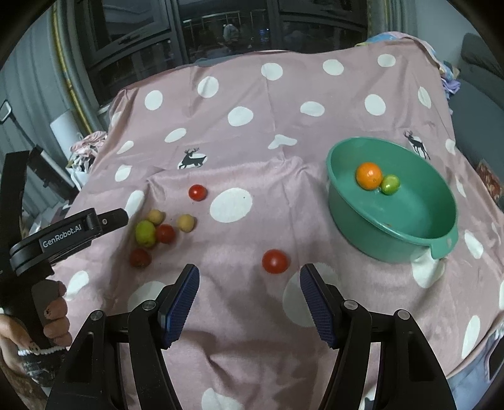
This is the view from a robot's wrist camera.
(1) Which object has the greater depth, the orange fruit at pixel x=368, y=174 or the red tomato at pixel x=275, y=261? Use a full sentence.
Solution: Comparing how far the orange fruit at pixel x=368, y=174 and the red tomato at pixel x=275, y=261 are from the camera, the farther is the orange fruit.
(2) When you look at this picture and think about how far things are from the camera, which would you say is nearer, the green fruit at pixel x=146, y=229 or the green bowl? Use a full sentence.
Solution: Comparing the green fruit at pixel x=146, y=229 with the green bowl, the nearer to the camera is the green bowl.
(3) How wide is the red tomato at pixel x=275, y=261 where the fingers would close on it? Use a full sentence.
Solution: A gripper closing on the red tomato at pixel x=275, y=261 needs an opening of about 1.2 in.
